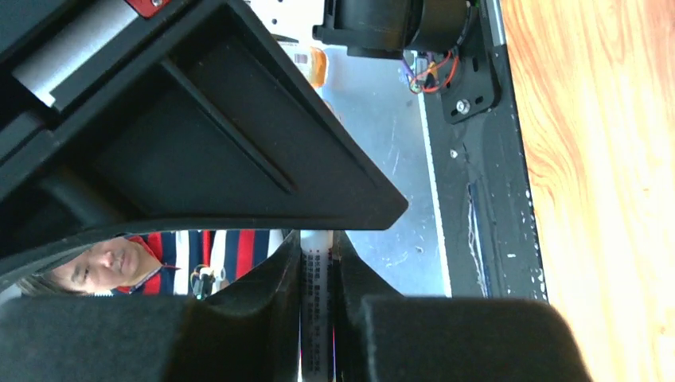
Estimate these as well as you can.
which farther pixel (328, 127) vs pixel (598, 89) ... pixel (598, 89)
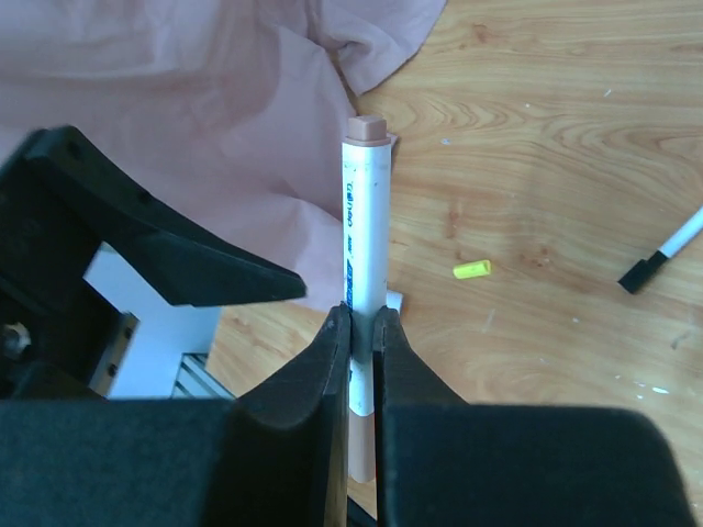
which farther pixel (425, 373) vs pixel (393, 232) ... pixel (393, 232)
